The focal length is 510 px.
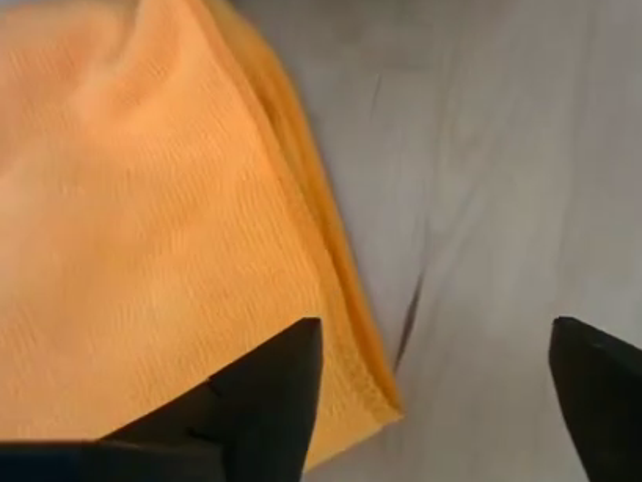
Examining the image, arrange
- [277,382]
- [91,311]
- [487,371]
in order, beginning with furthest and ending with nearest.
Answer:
[91,311]
[487,371]
[277,382]

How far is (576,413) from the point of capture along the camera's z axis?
0.09 meters

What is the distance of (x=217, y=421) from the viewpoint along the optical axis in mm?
65

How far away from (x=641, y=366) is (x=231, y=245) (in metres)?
0.12

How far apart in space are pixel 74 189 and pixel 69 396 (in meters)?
0.06

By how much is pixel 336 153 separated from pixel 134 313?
81 mm

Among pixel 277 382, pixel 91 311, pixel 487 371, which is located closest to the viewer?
pixel 277 382

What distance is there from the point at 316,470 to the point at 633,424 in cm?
10.2

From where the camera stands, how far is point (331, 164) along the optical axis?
170mm

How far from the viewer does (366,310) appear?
0.15 metres

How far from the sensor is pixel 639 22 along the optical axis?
159 mm

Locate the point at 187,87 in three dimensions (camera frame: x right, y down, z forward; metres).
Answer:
(-0.041, -0.048, 0.166)

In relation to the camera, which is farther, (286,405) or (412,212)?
(412,212)

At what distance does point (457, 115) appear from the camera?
0.17 meters

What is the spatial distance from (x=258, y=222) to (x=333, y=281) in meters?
0.03

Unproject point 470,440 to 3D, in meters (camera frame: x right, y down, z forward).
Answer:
(0.044, 0.059, 0.142)

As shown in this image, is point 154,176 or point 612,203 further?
point 154,176

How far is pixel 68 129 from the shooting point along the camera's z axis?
0.575ft

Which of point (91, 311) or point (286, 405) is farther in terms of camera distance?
point (91, 311)

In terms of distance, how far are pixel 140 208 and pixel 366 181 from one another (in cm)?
7.2

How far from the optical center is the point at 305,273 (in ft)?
0.49

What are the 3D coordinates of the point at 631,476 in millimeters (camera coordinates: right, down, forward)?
(47, 36, 70)

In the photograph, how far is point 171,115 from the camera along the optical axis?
167mm
